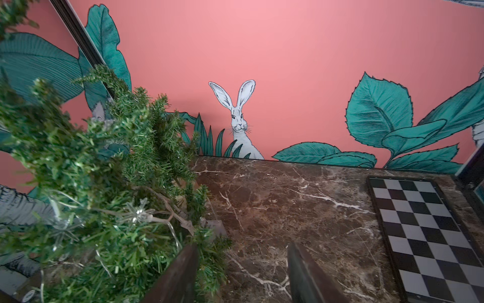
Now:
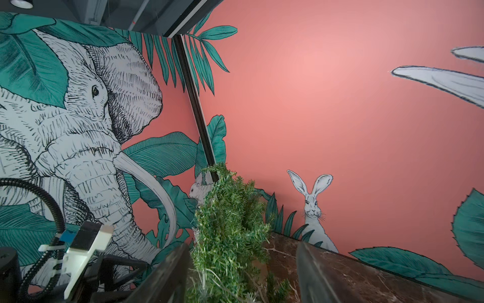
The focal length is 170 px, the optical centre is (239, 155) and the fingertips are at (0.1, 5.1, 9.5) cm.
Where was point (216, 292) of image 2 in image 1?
[88, 217]
